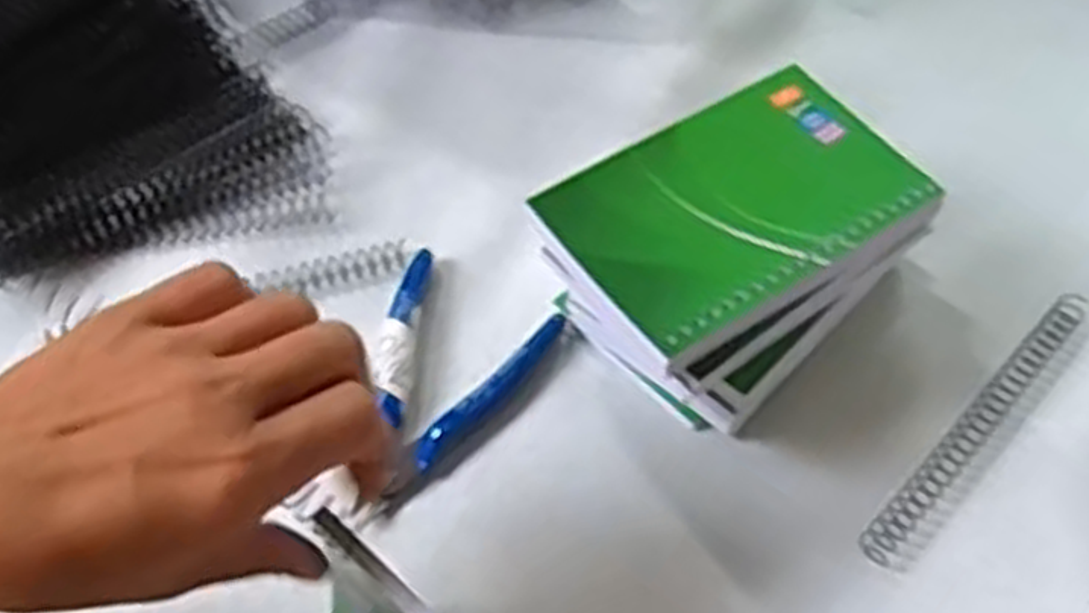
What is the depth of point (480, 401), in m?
0.453
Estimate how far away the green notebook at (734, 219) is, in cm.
41.2
